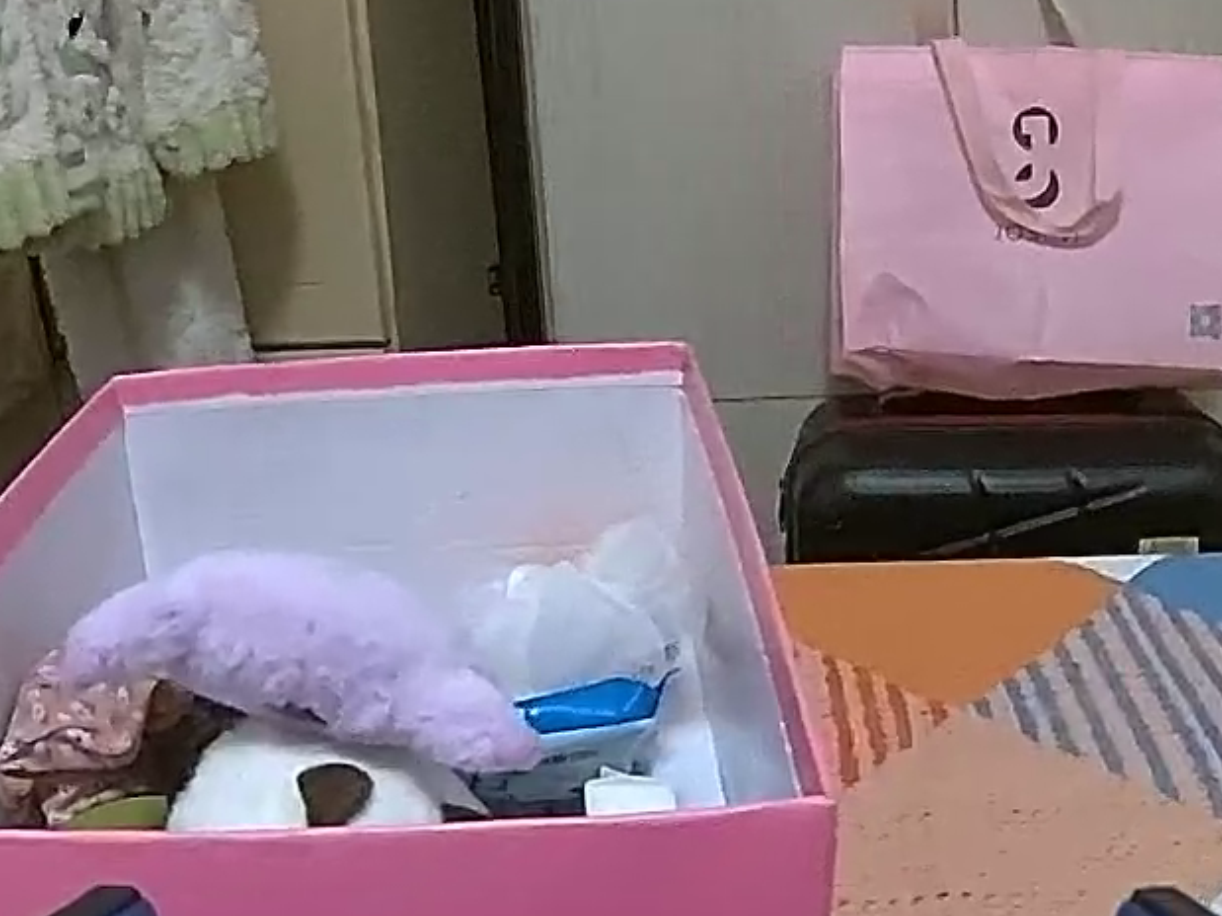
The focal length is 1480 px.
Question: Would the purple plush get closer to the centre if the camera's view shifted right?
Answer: no

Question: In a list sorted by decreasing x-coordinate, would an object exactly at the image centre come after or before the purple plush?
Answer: before

